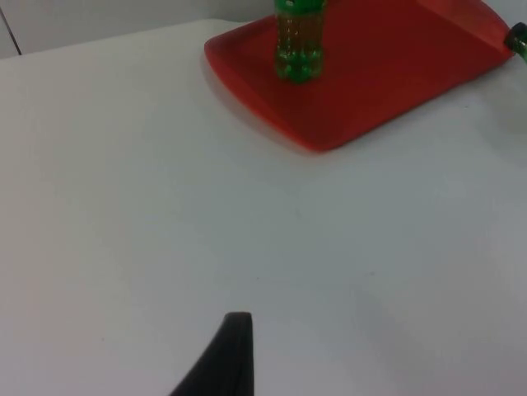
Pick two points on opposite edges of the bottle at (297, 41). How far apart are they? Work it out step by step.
Physical size ≈ 5.2 cm
Endpoints: (277, 41), (321, 41)
Size in the image = 321 - 277 = 44 px
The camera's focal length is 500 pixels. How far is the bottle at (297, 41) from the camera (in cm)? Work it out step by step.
Distance = focal length * physical size / size in the image = 500 * 5.2 / 44 = 59.1 cm
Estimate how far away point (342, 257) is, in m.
0.474
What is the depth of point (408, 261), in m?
0.471
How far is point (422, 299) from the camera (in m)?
0.446
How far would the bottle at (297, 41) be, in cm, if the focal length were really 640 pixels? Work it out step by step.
Distance = focal length * physical size / size in the image = 640 * 5.2 / 44 = 75.6 cm
